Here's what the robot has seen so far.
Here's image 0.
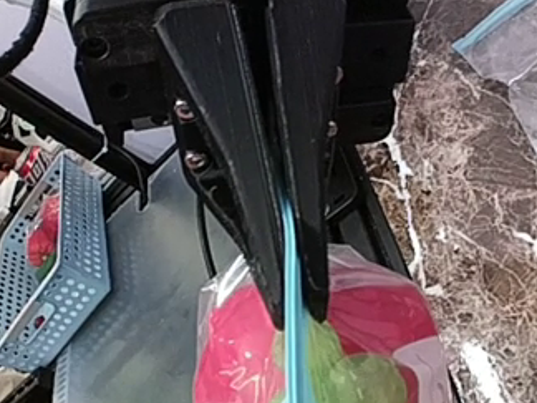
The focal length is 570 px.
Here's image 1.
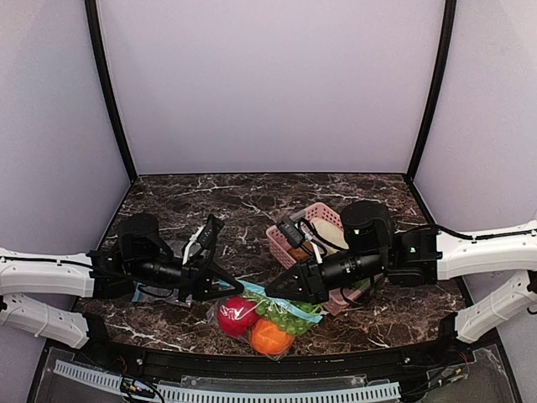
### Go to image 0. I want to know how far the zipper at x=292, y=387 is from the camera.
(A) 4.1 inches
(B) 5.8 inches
A

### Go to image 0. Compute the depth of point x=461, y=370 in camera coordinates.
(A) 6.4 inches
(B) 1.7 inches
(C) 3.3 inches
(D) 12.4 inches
D

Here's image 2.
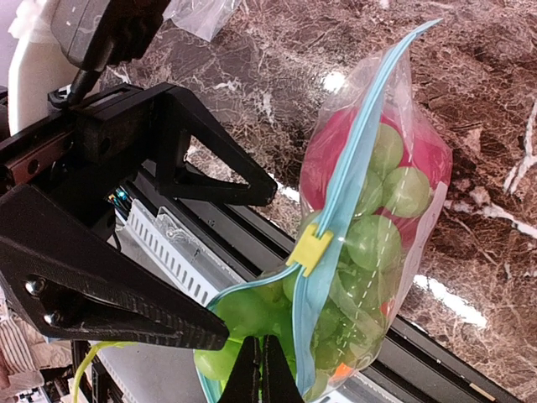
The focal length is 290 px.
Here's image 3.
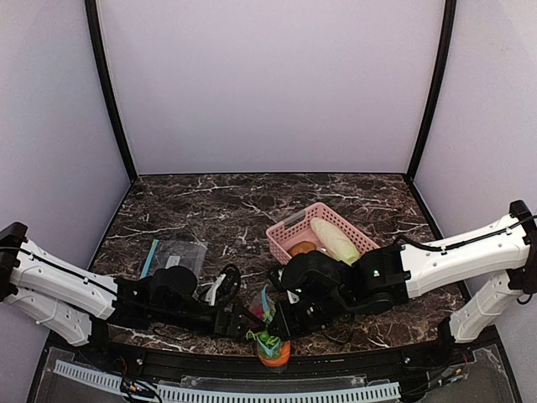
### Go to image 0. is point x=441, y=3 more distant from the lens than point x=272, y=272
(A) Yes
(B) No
A

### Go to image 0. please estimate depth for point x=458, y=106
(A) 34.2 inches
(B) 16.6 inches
B

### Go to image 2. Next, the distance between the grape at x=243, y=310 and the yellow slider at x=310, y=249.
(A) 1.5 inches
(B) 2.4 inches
A

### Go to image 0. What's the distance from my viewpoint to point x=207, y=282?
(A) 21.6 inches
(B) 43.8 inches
A

